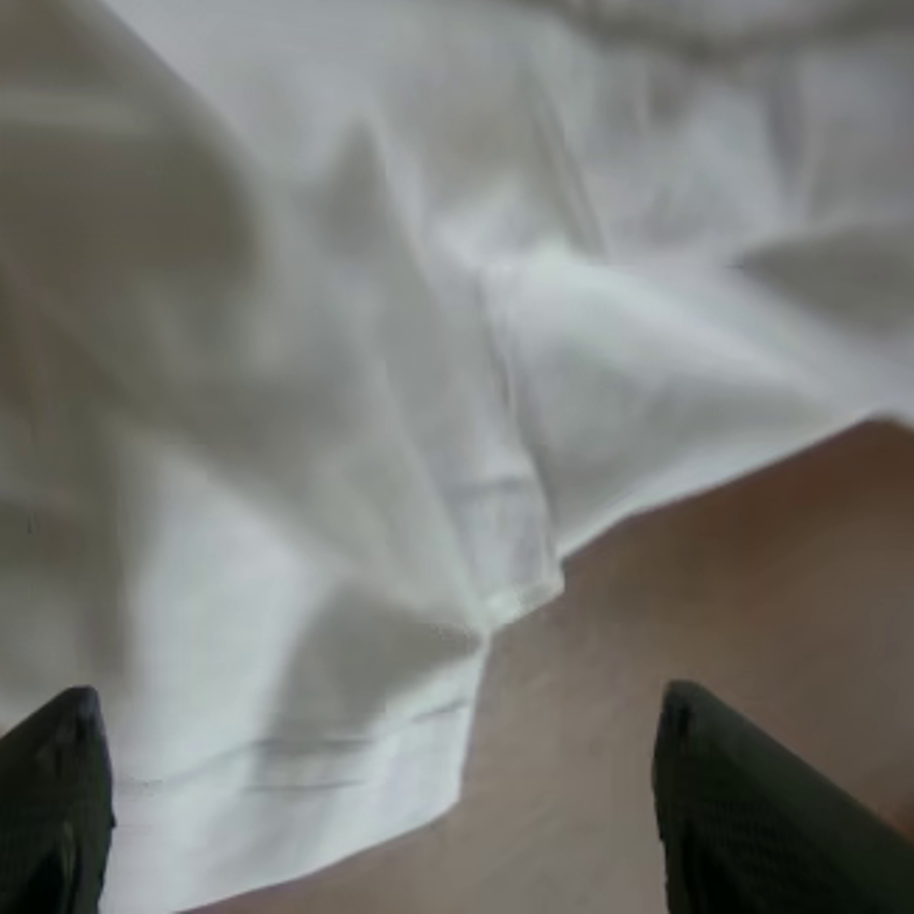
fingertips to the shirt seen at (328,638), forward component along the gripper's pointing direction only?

71 mm

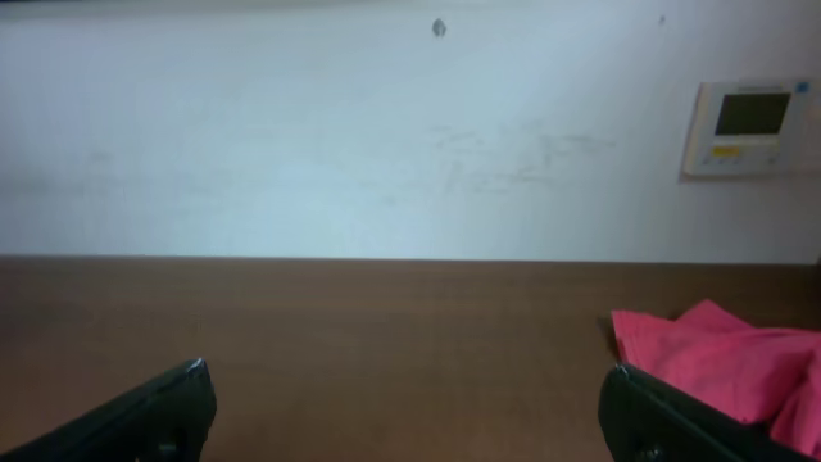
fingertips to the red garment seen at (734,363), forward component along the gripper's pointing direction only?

207 mm

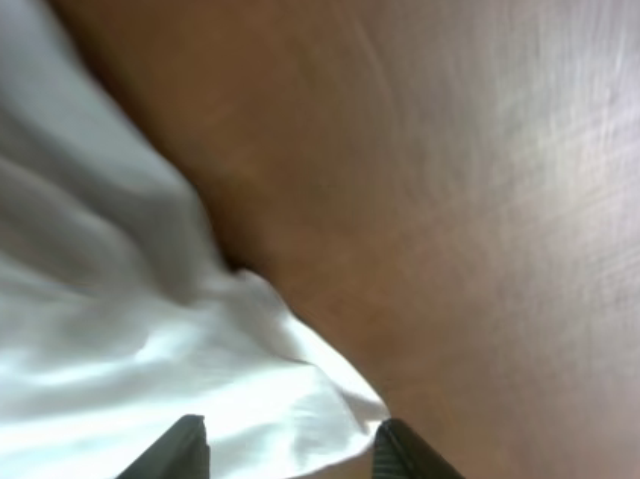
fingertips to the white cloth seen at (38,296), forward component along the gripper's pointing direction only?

22 mm

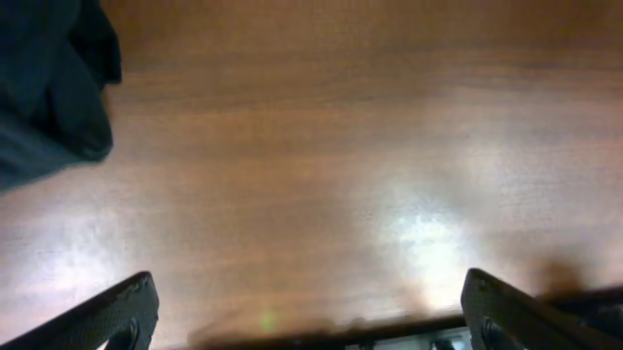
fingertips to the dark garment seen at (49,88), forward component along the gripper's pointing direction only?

91 mm

